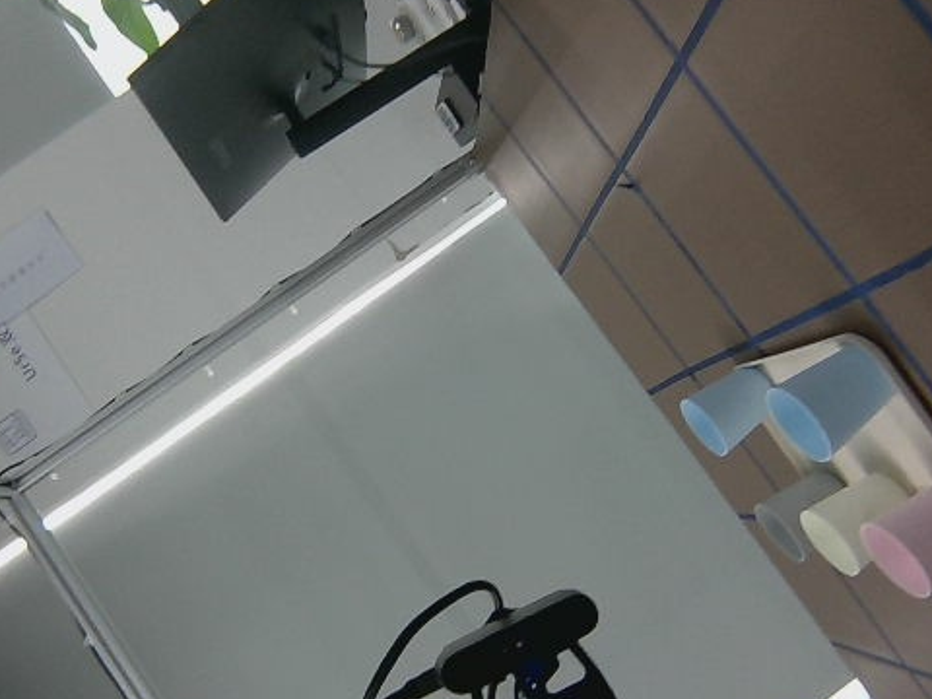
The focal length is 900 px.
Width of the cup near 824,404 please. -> about 63 mm
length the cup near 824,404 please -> about 102 mm
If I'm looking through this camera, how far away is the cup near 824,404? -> about 749 mm
